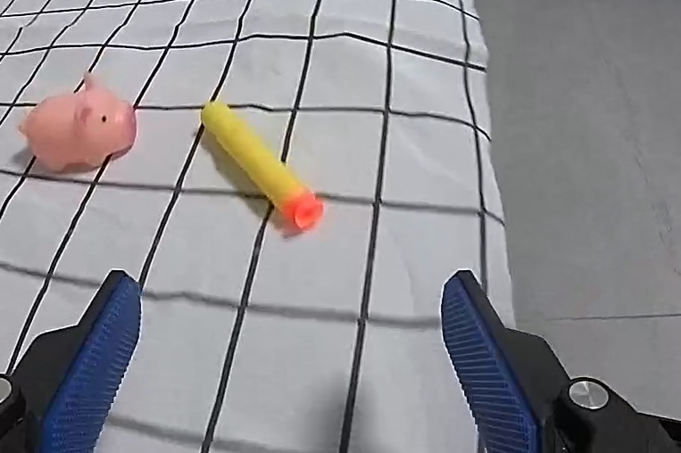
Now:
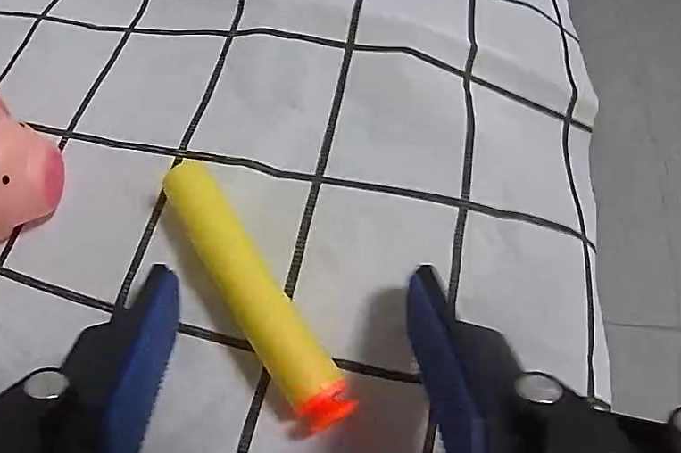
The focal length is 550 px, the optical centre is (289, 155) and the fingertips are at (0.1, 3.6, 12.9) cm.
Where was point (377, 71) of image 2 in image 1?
[329, 49]
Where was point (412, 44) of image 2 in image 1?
[351, 30]
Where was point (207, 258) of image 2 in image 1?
[232, 150]
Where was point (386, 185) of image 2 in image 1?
[337, 107]
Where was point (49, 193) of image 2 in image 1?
[129, 131]
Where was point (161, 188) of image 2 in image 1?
[200, 123]
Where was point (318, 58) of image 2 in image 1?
[289, 47]
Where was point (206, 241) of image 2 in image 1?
[232, 139]
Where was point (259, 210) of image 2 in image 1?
[261, 128]
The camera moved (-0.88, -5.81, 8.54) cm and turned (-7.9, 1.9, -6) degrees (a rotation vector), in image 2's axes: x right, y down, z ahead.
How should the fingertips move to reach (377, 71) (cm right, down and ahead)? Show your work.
In image 1: (329, 49)
Lens distortion: small
Without the rotation = (329, 49) rotated by (7.9, -1.9, 6) degrees = (327, -28)
Shift in y = -28 - 71 = -99 px
Pixels from centre = -28 - 155 = -183 px
Depth = (focal length × move down - pixels from centre × move ahead) / shift = (550 × (-5.81) - (-183) × 8.54) / (-99) = (-3195.5 - (-1562.82)) / (-99) = -1632.68 / (-99) = 16.5 cm
Right of the camera = (x - centre x) × depth / focal length = (377 - 289) × 16.5 / 550 = 2.6 cm
Down from the camera = (y - centre y) × depth / focal length = (71 - 155) × 16.5 / 550 = -2.5 cm
From the fingertips = (right, down, depth) - fingertips = (2.6, -2.5, 16.5) - (0.1, 3.6, 12.9) = (2.5, -6.1, 3.6) cm
Between the fingers? no
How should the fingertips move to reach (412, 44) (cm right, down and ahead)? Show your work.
In image 1: (351, 30)
Lens distortion: small
Without the rotation = (351, 30) rotated by (7.9, -1.9, 6) degrees = (352, -45)
Shift in y = -45 - 44 = -89 px
Pixels from centre = -45 - 155 = -200 px
Depth = (focal length × move down - pixels from centre × move ahead) / shift = (550 × (-5.81) - (-200) × 8.54) / (-89) = (-3195.5 - (-1708)) / (-89) = -1487.5 / (-89) = 16.7 cm
Right of the camera ≈ 3.9 cm
Down from the camera ≈ -3.5 cm
From the fingertips = (right, down, depth) - fingertips = (3.9, -3.5, 16.7) - (0.1, 3.6, 12.9) = (3.8, -7.1, 3.8) cm
Between the fingers? no
